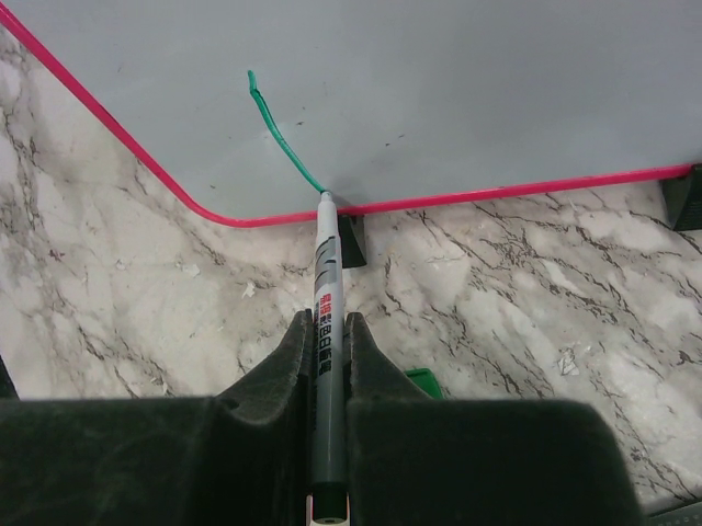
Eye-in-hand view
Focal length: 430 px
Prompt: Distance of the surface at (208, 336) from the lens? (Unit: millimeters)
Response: 240mm

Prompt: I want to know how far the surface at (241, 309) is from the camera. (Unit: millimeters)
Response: 236mm

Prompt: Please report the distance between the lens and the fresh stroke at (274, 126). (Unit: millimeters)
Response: 162mm

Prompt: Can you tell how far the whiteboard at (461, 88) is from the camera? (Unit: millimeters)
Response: 141mm

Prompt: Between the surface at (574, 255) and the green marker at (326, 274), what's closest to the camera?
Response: the green marker at (326, 274)

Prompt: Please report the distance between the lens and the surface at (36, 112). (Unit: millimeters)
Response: 313mm

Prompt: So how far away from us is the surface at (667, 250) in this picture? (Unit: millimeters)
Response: 177mm

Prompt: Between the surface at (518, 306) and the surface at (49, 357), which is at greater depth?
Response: the surface at (49, 357)

